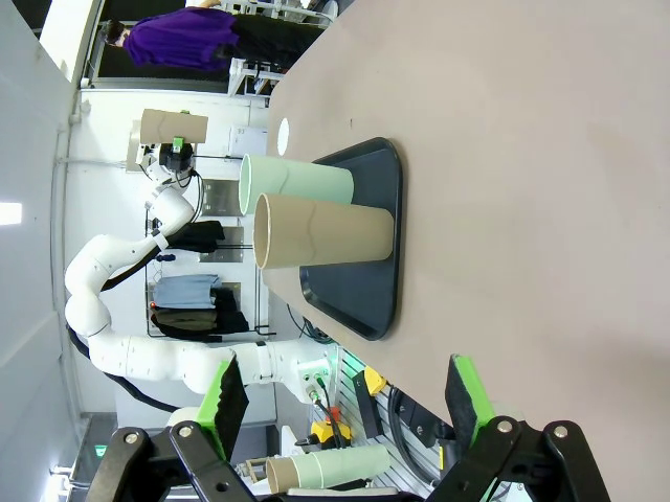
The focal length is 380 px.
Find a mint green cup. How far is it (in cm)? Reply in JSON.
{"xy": [264, 175], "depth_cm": 48.4}
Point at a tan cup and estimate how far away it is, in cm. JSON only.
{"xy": [298, 230], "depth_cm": 39.2}
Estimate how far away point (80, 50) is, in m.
3.052
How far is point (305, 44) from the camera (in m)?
2.157
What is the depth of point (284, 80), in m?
0.924
